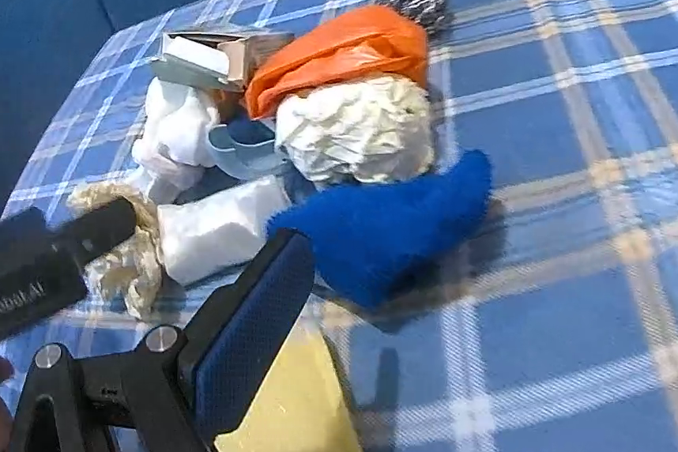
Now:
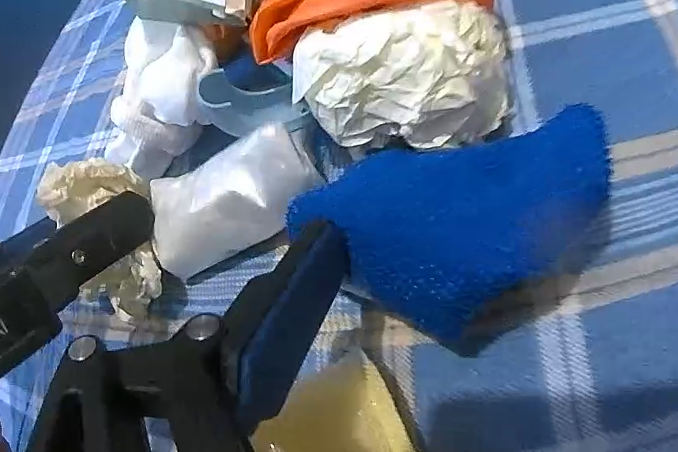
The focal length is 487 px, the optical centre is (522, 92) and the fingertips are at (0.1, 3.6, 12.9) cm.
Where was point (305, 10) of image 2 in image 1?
[286, 81]
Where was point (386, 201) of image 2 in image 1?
[336, 214]
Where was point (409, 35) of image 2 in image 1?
[357, 101]
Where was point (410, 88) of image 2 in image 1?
[357, 138]
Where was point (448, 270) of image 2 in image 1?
[375, 270]
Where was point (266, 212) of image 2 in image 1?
[256, 239]
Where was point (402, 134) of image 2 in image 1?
[351, 172]
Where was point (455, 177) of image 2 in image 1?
[383, 203]
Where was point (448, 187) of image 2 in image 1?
[377, 204]
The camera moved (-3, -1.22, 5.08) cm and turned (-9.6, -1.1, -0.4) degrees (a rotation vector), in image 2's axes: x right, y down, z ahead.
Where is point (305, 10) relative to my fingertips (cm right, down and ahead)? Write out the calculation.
Same point in image 1: (286, 81)
Lens distortion: too large to triangulate
Estimated depth: about 14.6 cm
Right of the camera: about -7.1 cm
Down from the camera: about -2.7 cm
Offset = (right, down, depth) - fingertips = (-7.1, -2.7, 14.6) - (0.1, 3.6, 12.9) = (-7.2, -6.3, 1.7) cm
Is that point where the fingertips would close? no
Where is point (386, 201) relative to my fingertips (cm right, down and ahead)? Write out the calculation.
Same point in image 1: (336, 214)
Lens distortion: too large to triangulate
Estimated depth: about 11.6 cm
Right of the camera: about -3.4 cm
Down from the camera: about 2.7 cm
Offset = (right, down, depth) - fingertips = (-3.4, 2.7, 11.6) - (0.1, 3.6, 12.9) = (-3.5, -0.9, -1.3) cm
Is that point where the fingertips would close? maybe
